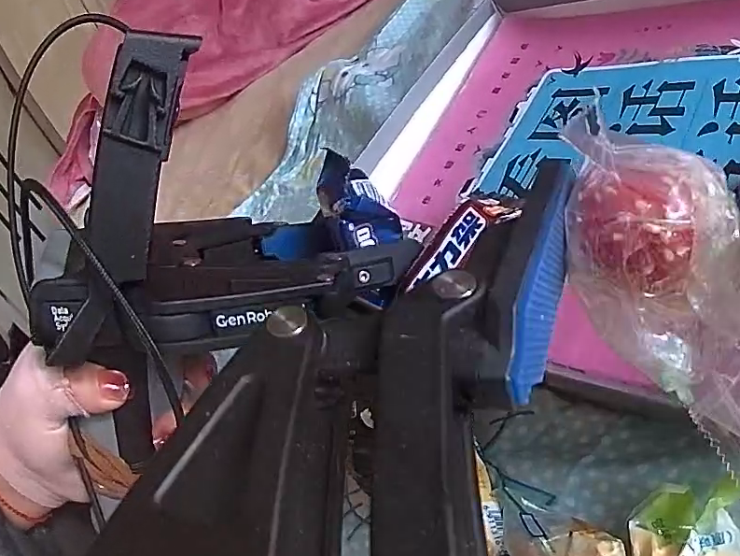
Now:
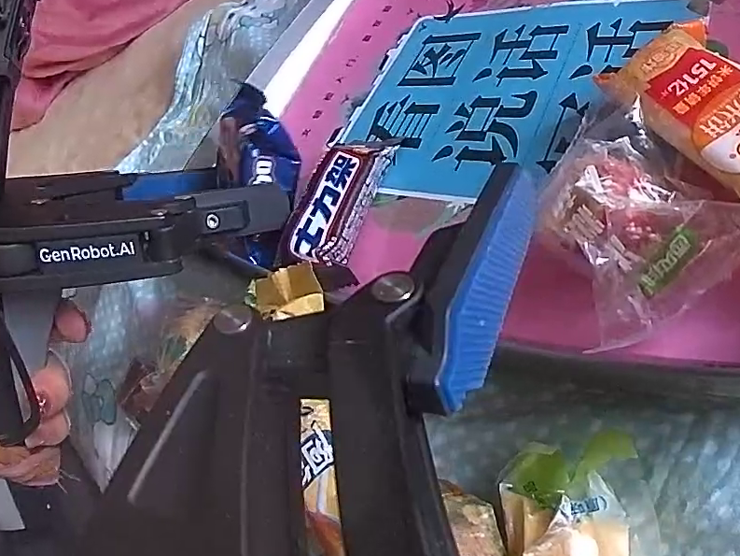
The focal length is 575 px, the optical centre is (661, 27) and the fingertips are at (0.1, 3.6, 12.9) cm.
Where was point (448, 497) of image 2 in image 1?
[579, 531]
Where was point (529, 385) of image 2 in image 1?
[667, 432]
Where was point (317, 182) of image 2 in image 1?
[445, 234]
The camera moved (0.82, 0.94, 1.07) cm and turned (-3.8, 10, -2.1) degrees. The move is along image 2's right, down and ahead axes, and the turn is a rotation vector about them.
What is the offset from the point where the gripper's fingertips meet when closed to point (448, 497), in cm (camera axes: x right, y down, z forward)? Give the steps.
Match in image 1: (579, 531)
Lens distortion: too large to triangulate
Depth by eye ≈ 9.9 cm
Right of the camera ≈ -5.3 cm
Down from the camera ≈ 11.7 cm
From the fingertips = (right, down, depth) − fingertips = (-5.3, 11.7, 9.9) − (0.1, 3.6, 12.9) = (-5.4, 8.1, -3.0) cm
Between the fingers? no
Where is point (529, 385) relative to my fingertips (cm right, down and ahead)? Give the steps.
Match in image 1: (667, 432)
Lens distortion: too large to triangulate
Depth by eye ≈ 14.2 cm
Right of the camera ≈ -3.9 cm
Down from the camera ≈ 10.5 cm
From the fingertips = (right, down, depth) − fingertips = (-3.9, 10.5, 14.2) − (0.1, 3.6, 12.9) = (-4.0, 6.9, 1.3) cm
Between the fingers? no
